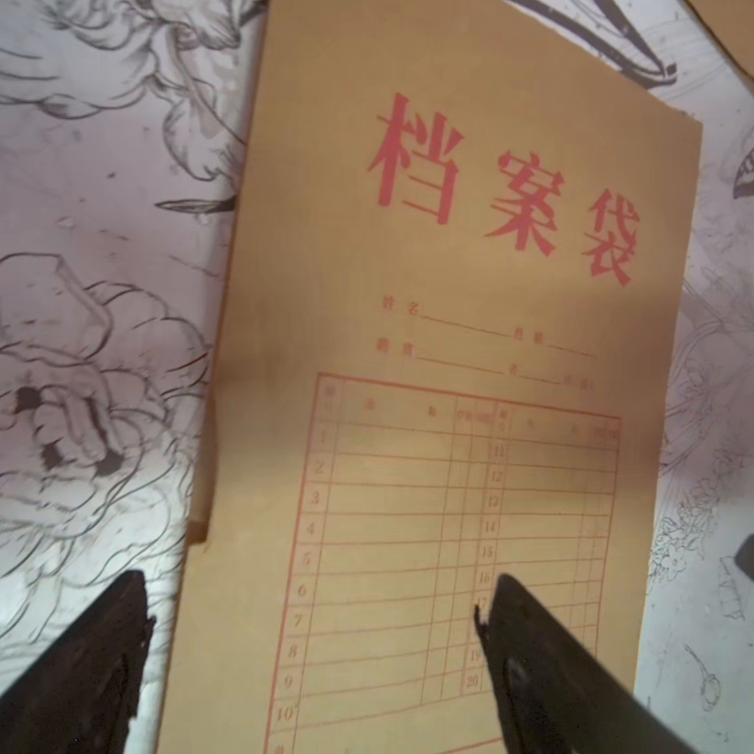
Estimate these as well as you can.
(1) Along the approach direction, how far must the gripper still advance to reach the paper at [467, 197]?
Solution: about 0.129 meters
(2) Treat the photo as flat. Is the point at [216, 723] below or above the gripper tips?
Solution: below
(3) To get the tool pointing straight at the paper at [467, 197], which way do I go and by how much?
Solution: 0.061 meters right; 0.055 meters up
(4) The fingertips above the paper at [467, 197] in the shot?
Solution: no
